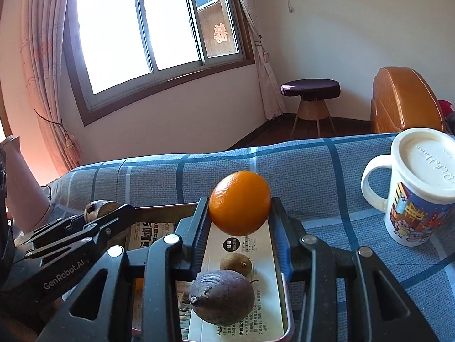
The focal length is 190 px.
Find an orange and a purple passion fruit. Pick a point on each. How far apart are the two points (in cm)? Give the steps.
Orange: at (240, 203), depth: about 10.4 cm
Purple passion fruit: at (222, 297), depth: about 10.7 cm
Gap in the image plane: about 7.4 cm
Depth gap = 10.7 - 10.4 = 0.3 cm
Distance = sqrt(gap in the image plane^2 + depth gap^2) = sqrt(7.4^2 + 0.3^2) = 7.4 cm
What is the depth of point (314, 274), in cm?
5.6
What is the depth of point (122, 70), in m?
1.091
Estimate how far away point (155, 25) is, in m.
1.194
